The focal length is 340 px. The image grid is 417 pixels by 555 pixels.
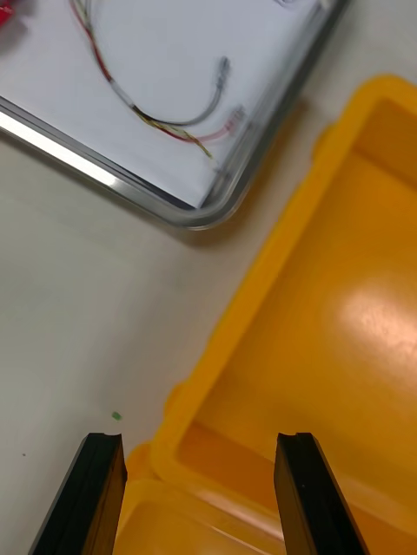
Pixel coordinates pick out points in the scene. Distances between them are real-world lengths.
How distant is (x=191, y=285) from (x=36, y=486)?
21.0 centimetres

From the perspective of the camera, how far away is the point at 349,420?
29.7 cm

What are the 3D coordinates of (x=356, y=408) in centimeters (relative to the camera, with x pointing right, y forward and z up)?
(13.6, 29.7, -11.5)

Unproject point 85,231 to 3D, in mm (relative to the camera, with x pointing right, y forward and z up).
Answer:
(-93, 276, 37)

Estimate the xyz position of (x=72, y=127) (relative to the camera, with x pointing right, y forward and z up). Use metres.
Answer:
(-0.103, 0.272, 0.120)

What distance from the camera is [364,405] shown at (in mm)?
298

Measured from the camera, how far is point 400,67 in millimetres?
288

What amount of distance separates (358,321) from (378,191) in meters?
0.113

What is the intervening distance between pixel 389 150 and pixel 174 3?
0.210 metres

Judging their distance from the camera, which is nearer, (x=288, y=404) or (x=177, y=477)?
(x=177, y=477)

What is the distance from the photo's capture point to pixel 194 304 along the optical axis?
11.23 inches

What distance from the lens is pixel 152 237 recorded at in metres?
0.281

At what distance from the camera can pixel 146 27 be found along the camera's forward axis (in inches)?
10.73

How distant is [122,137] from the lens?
27.5cm

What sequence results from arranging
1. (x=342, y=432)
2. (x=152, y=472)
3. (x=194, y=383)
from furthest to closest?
(x=342, y=432) → (x=152, y=472) → (x=194, y=383)

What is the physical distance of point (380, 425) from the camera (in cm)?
29.9

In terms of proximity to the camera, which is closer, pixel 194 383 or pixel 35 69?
pixel 194 383

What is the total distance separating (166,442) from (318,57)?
1.000ft

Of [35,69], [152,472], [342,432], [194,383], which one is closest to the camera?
[194,383]

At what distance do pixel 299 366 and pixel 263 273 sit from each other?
11.4cm

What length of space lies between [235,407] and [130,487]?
0.105 metres

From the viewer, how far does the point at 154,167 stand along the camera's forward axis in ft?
0.912
